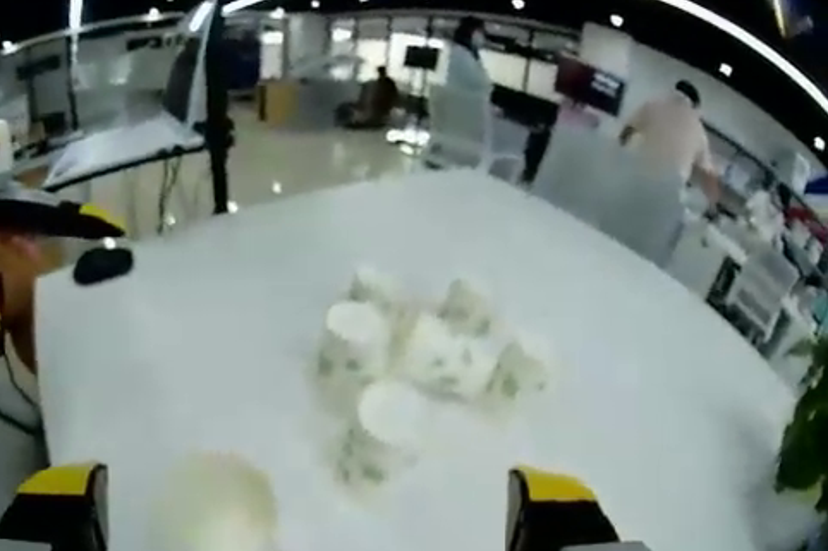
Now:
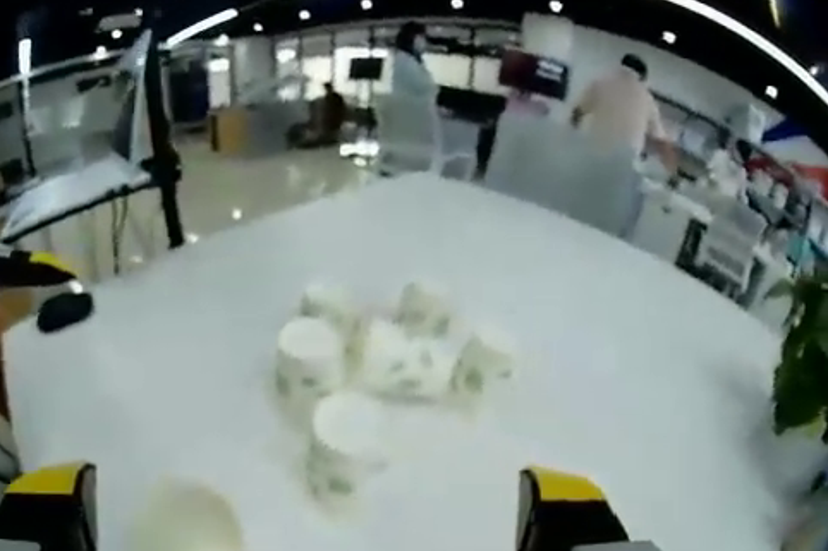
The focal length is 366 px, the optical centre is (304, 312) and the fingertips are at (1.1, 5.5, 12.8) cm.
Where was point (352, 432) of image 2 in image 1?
[394, 421]
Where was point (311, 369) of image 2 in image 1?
[356, 353]
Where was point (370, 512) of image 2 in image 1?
[399, 503]
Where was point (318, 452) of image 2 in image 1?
[357, 437]
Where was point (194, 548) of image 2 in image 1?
[218, 522]
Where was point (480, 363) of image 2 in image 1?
[516, 369]
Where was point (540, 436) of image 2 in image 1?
[566, 450]
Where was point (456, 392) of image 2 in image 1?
[491, 394]
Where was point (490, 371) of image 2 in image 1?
[526, 379]
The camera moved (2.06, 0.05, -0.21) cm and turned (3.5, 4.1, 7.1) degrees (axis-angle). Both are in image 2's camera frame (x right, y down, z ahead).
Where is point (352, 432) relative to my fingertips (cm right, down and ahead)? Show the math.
Same point in image 1: (394, 421)
Lens distortion: too large to triangulate
Depth ≈ 21.5 cm
Right of the camera ≈ 3.0 cm
Down from the camera ≈ 7.4 cm
From the fingertips = (right, down, depth) − fingertips = (3.0, 7.4, 21.5) − (1.1, 5.5, 12.8) = (1.9, 1.9, 8.7) cm
Is that point where the fingertips would close? no
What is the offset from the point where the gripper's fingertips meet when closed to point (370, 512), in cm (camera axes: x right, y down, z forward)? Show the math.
Same point in image 1: (399, 503)
Lens distortion: too large to triangulate
Depth ≈ 24.2 cm
Right of the camera ≈ 4.9 cm
Down from the camera ≈ 15.1 cm
From the fingertips = (right, down, depth) − fingertips = (4.9, 15.1, 24.2) − (1.1, 5.5, 12.8) = (3.8, 9.6, 11.4) cm
Is that point where the fingertips would close? no
